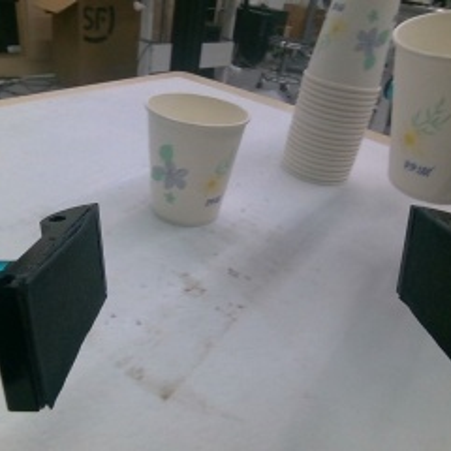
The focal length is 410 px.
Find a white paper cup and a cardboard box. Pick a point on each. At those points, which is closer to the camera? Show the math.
White paper cup: pixel (181, 166), depth ≈ 27.1 cm
Cardboard box: pixel (94, 23), depth ≈ 235.7 cm
Compare the depths: 27.1 < 235.7
Closer: white paper cup
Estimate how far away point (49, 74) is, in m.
2.689
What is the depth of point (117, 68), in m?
2.571
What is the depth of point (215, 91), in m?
0.642
